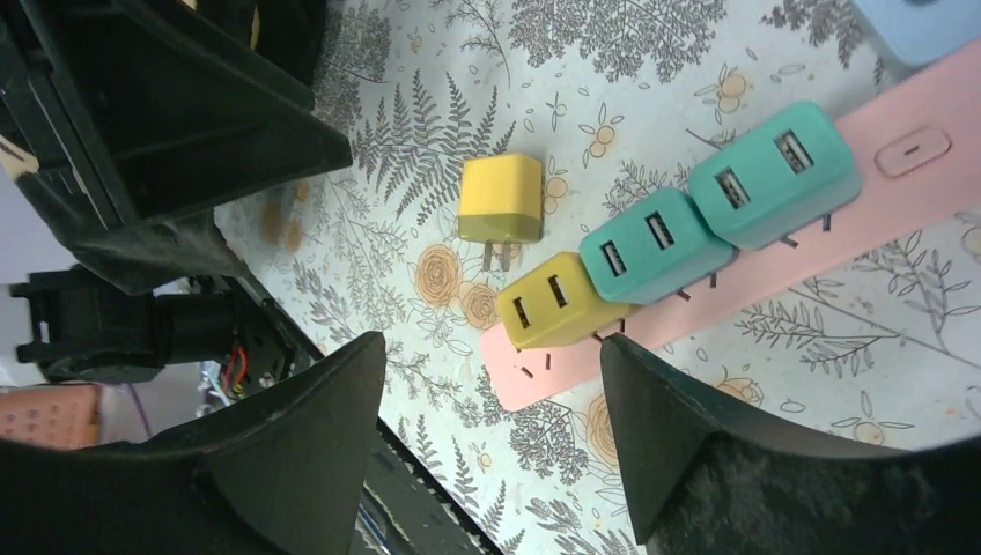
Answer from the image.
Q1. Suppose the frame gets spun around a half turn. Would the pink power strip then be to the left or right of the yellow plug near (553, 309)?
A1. left

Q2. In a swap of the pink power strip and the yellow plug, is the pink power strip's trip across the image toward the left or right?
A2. left

